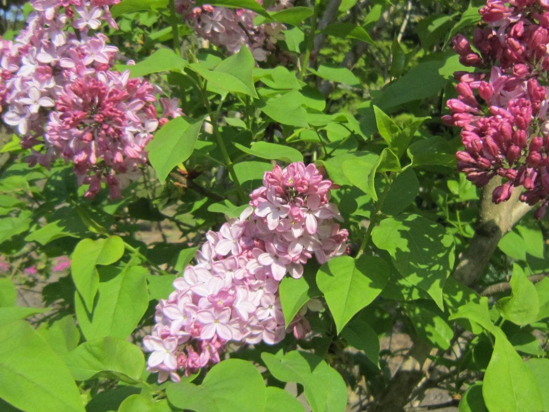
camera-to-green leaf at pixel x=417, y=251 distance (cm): 52.1
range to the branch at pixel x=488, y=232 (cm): 63.4
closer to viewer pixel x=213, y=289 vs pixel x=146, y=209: pixel x=213, y=289
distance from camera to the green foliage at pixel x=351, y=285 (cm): 51.0
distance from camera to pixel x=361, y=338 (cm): 56.7
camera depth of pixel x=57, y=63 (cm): 61.7
